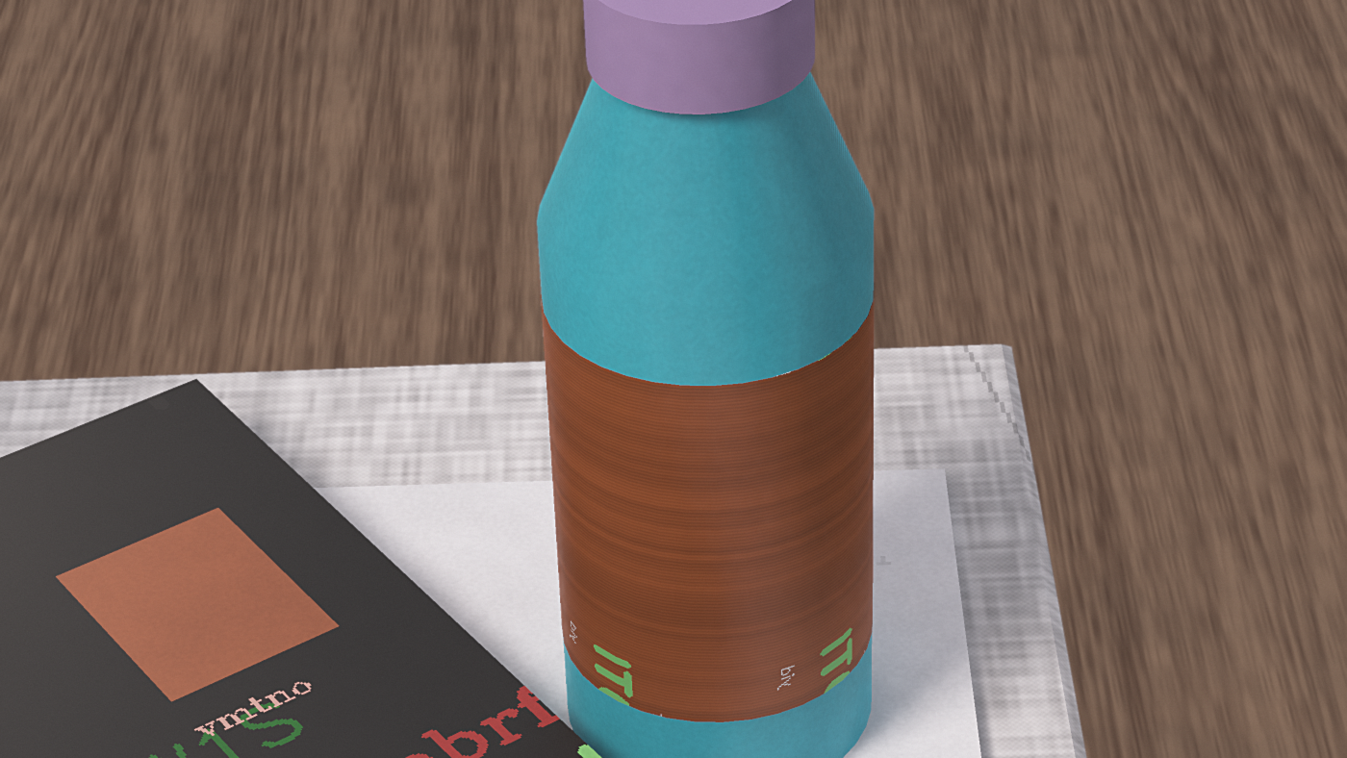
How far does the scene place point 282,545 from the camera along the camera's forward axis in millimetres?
521

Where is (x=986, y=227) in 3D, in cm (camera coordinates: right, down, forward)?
(18.7, -9.0, 202.6)

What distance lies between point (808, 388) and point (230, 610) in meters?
0.107

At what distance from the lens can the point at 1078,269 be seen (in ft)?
6.513

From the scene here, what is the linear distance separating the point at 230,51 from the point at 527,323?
387 millimetres

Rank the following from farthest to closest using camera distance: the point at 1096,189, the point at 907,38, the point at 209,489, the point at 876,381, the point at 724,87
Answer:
the point at 907,38 > the point at 1096,189 > the point at 876,381 > the point at 209,489 > the point at 724,87

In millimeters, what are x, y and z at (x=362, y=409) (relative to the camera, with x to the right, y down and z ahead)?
(-53, 5, 577)

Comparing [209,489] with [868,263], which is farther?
[209,489]

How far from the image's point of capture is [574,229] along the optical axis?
44.7 centimetres

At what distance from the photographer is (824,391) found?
0.455m

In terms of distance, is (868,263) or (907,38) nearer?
(868,263)

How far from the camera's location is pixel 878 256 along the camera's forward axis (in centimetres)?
200.3

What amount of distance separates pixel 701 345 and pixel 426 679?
8.0 centimetres

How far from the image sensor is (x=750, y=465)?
1.495ft

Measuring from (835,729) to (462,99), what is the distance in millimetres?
1699

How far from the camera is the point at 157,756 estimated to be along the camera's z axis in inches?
18.99

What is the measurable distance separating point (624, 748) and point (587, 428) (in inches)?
2.18

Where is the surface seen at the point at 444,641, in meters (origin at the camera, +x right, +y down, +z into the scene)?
(-0.034, 0.039, 0.502)

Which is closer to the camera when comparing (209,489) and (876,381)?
(209,489)

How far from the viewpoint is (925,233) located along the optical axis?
2.022m

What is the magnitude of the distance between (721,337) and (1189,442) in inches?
56.20

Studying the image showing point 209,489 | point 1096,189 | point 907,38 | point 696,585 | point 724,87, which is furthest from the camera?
point 907,38

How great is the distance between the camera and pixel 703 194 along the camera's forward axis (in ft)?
1.434
